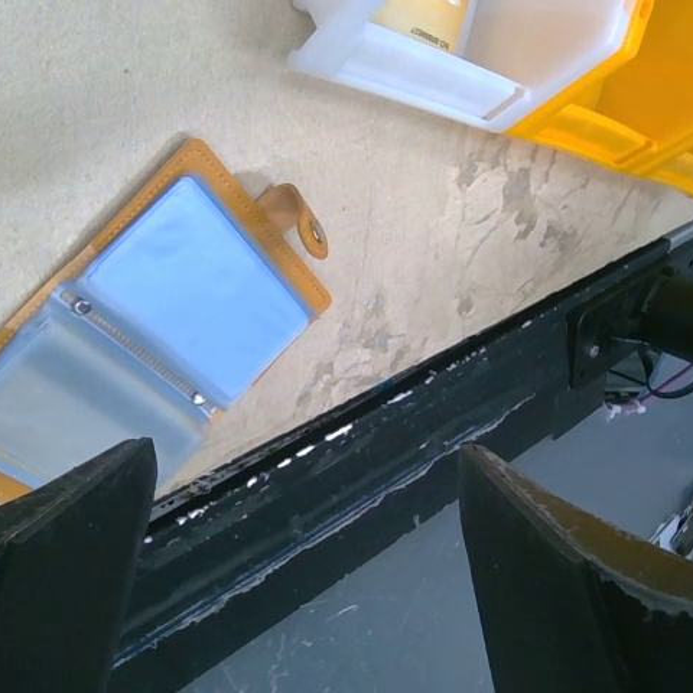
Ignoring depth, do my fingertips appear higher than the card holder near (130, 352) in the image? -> no
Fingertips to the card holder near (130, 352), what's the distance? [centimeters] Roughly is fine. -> 13 centimeters
